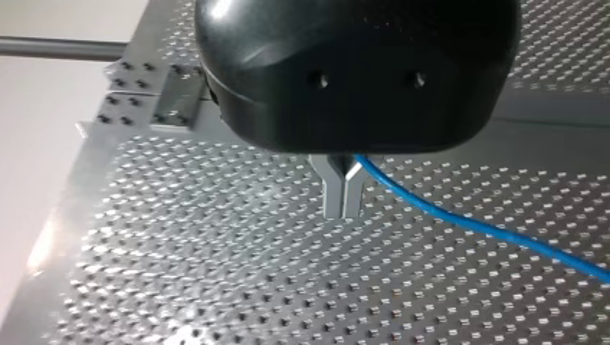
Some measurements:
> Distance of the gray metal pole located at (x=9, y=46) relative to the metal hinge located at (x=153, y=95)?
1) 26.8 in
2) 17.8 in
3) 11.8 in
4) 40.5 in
3
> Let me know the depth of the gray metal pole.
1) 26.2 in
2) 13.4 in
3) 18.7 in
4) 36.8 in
1
